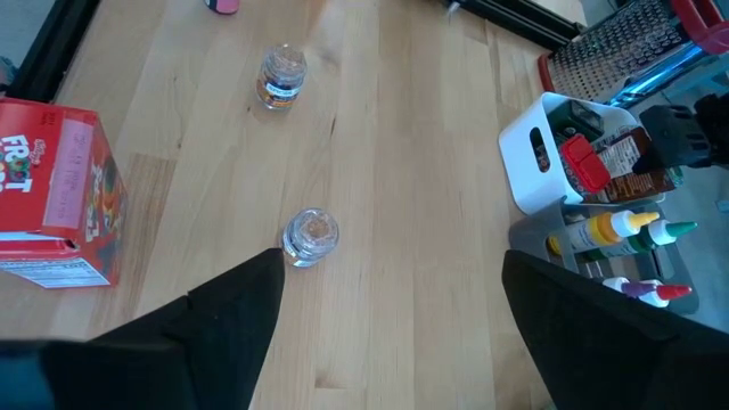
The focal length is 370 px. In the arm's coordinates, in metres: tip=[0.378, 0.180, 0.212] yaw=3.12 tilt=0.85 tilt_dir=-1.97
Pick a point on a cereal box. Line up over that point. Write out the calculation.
Cereal box: at (51, 187)
Going straight down, the gripper lands at: (268, 328)
Offset right in the picture ≈ -0.124 m
Offset up in the picture ≈ 0.046 m
Picture right, in the arm's axes = (cos(yaw), sin(yaw)) = (cos(3.12), sin(3.12)) = (-1.000, 0.022)
Picture up, in the arm's axes = (-sin(yaw), cos(yaw)) = (-0.022, -1.000)
Move = offset right * picture right + offset up * picture up = -0.124 * (-1.000, 0.022) + 0.046 * (-0.022, -1.000) = (0.123, -0.049) m
Target = tip + move = (0.378, 0.180) + (0.123, -0.049) = (0.501, 0.131) m
Length of the move = sqrt(0.123^2 + (-0.049)^2) = 0.132 m
Lined up before moving (within 0.02 m)? 0.132 >= 0.02, so no
